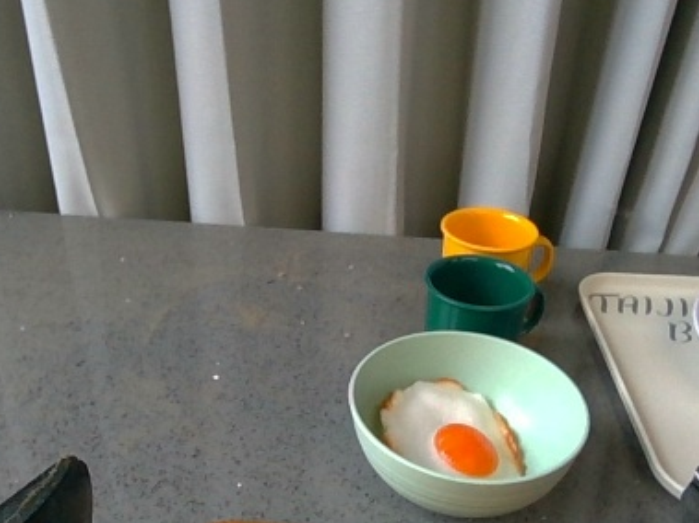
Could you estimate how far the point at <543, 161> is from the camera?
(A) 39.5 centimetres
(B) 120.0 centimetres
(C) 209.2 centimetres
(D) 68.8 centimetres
(D)
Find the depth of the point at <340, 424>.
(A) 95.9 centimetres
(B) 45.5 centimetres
(B)
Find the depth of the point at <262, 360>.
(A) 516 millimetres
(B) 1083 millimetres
(A)
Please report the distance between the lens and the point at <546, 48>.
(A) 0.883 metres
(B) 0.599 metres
(B)
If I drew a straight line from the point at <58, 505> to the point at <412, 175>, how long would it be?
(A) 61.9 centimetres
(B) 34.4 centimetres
(A)
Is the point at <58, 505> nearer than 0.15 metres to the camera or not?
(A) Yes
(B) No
(A)
